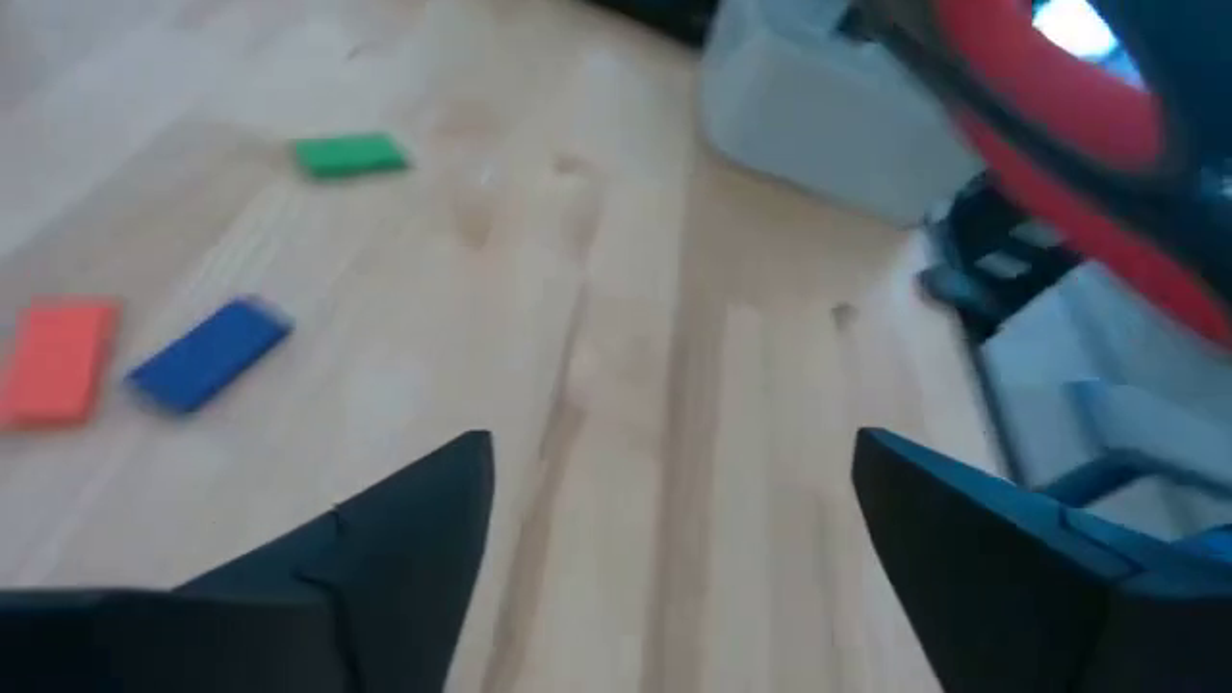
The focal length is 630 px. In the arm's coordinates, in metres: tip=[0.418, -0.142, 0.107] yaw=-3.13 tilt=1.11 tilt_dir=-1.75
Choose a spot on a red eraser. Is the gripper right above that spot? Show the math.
Red eraser: pixel (66, 328)
Spot straight below the gripper: (522, 644)
Gap right in the picture: about -0.154 m
Gap up in the picture: about 0.074 m
Picture right, in the arm's axes = (cos(yaw), sin(yaw)) = (cos(-3.13), sin(-3.13)) = (-1.000, -0.012)
Picture up, in the arm's axes = (-sin(yaw), cos(yaw)) = (0.012, -1.000)
Move = gap right * picture right + gap up * picture up = -0.154 * (-1.000, -0.012) + 0.074 * (0.012, -1.000) = (0.155, -0.072) m
New position = tip + move = (0.418, -0.142) + (0.155, -0.072) = (0.573, -0.214) m
Distance to move = sqrt(0.155^2 + (-0.072)^2) = 0.171 m
Lined up (within 0.02 m)? 0.171 >= 0.02, so no
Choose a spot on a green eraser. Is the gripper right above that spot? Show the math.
Green eraser: pixel (335, 156)
Spot straight below the gripper: (522, 644)
Gap right in the picture: about -0.110 m
Gap up in the picture: about 0.193 m
Picture right, in the arm's axes = (cos(yaw), sin(yaw)) = (cos(-3.13), sin(-3.13)) = (-1.000, -0.012)
Picture up, in the arm's axes = (-sin(yaw), cos(yaw)) = (0.012, -1.000)
Move = gap right * picture right + gap up * picture up = -0.110 * (-1.000, -0.012) + 0.193 * (0.012, -1.000) = (0.112, -0.192) m
New position = tip + move = (0.418, -0.142) + (0.112, -0.192) = (0.530, -0.334) m
Distance to move = sqrt(0.112^2 + (-0.192)^2) = 0.222 m
Lined up (within 0.02 m)? 0.222 >= 0.02, so no
